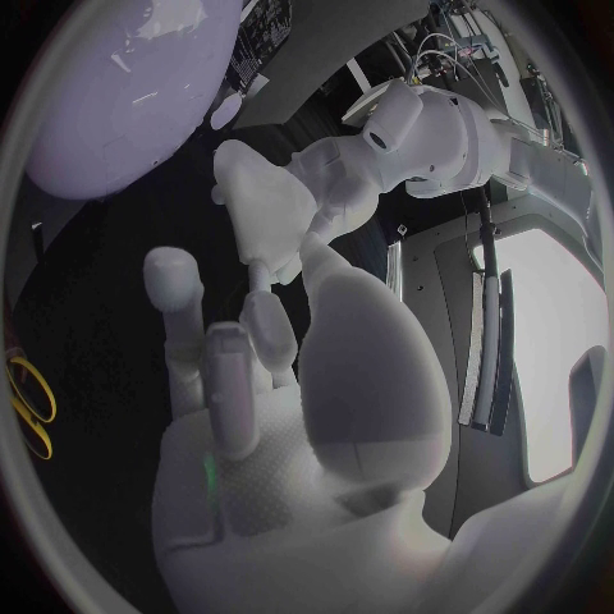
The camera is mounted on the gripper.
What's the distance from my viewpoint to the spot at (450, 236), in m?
1.994 meters.

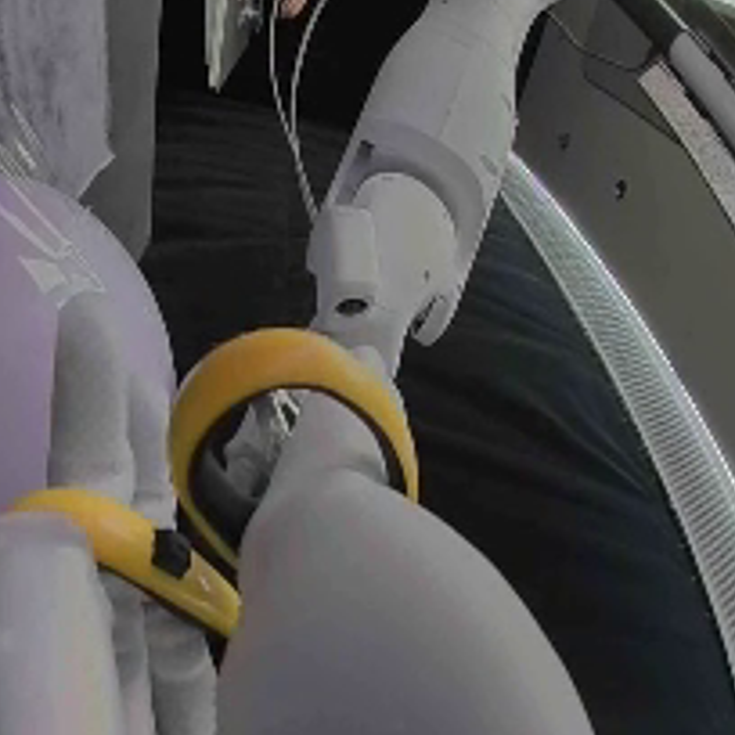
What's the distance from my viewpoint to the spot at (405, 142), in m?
0.302 meters.

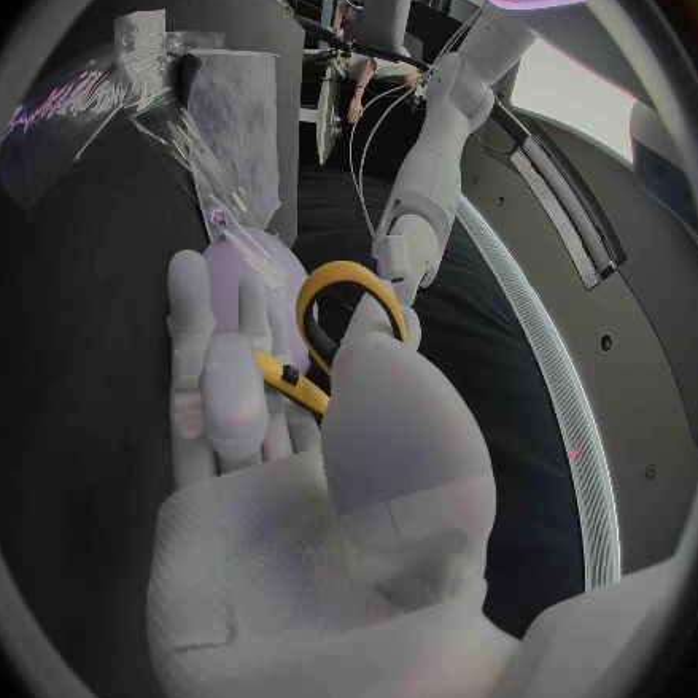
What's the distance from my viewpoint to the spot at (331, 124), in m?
1.352 meters.

